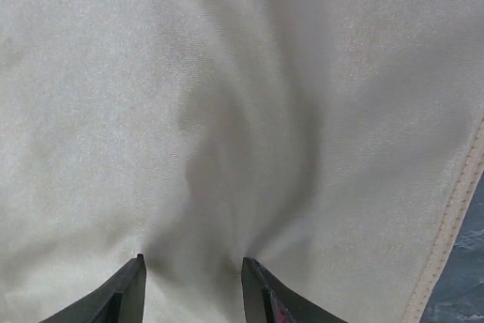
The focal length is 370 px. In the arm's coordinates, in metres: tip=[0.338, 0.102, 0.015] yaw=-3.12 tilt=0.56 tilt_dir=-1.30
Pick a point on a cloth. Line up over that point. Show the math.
Cloth: pixel (196, 130)
Going straight down, the gripper lands at: (195, 261)
Offset right in the image: about 0.000 m
Offset up in the image: about 0.054 m
Image right, in the arm's axes = (cos(yaw), sin(yaw)) = (cos(-3.12), sin(-3.12)) = (-1.000, -0.022)
Image up, in the arm's axes = (-sin(yaw), cos(yaw)) = (0.022, -1.000)
Move = offset right * image right + offset up * image up = 0.000 * (-1.000, -0.022) + 0.054 * (0.022, -1.000) = (0.001, -0.054) m
Target = tip + move = (0.338, 0.102) + (0.001, -0.054) = (0.339, 0.048) m
Length of the move = sqrt(0.001^2 + (-0.054)^2) = 0.054 m
Lined up already (within 0.02 m)? 0.054 >= 0.02, so no
